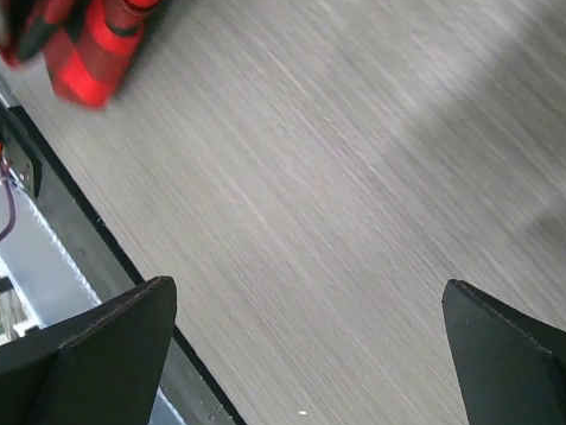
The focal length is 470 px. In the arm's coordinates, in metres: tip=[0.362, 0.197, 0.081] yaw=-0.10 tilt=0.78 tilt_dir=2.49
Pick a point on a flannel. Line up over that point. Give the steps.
Flannel: at (78, 1)
Going straight down, the gripper lands at: (414, 216)
Offset right in the picture ≈ -0.174 m
Offset up in the picture ≈ 0.078 m
Picture right, in the arm's axes = (cos(yaw), sin(yaw)) = (cos(-0.10), sin(-0.10)) = (0.995, -0.100)
Picture up, in the arm's axes = (-sin(yaw), cos(yaw)) = (0.100, 0.995)
Move = offset right × picture right + offset up × picture up = -0.174 × (0.995, -0.100) + 0.078 × (0.100, 0.995) = (-0.165, 0.095) m
New position = tip + move = (0.362, 0.197) + (-0.165, 0.095) = (0.197, 0.292) m
Length of the move = √((-0.165)² + 0.095²) = 0.190 m
Lined up before the move (within 0.02 m)? 0.190 ≥ 0.02, so no
